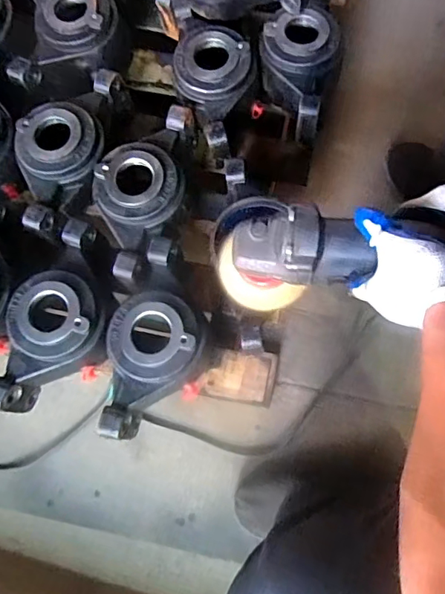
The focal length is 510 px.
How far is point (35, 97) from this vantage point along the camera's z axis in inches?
28.52

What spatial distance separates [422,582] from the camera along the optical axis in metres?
0.241

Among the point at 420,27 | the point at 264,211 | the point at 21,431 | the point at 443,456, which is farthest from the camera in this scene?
the point at 420,27

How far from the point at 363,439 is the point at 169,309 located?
0.345 meters

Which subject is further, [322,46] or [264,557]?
[322,46]

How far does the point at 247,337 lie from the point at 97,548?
38.7cm

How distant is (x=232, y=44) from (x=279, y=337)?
1.351ft

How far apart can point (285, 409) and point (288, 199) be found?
322 mm

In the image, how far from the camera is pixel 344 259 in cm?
46.1

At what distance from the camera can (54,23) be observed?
0.684 metres

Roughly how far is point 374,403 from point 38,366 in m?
0.450

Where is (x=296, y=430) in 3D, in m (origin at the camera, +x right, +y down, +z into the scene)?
(0.106, 0.186, 0.724)

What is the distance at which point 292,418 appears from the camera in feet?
2.396

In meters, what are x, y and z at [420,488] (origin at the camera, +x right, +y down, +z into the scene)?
(0.107, 0.103, 0.273)

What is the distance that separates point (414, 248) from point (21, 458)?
0.632 metres

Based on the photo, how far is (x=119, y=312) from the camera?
1.947 feet

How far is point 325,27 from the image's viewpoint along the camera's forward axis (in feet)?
2.092

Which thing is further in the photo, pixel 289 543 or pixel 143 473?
pixel 143 473

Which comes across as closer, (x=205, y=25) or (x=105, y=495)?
(x=205, y=25)

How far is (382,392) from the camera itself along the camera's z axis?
729mm

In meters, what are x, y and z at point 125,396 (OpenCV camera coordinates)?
(-0.106, 0.111, 0.591)

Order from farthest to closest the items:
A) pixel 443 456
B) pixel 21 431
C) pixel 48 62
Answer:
pixel 21 431 → pixel 48 62 → pixel 443 456

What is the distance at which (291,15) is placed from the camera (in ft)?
2.130
